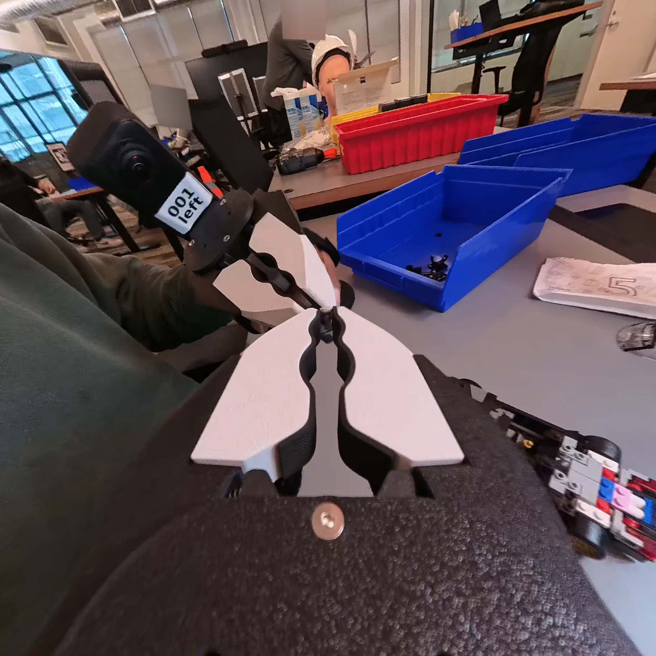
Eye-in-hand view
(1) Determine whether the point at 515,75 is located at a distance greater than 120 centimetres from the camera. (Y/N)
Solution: Y
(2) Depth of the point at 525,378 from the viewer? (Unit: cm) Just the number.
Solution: 28.1
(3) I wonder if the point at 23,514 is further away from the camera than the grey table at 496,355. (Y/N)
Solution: N
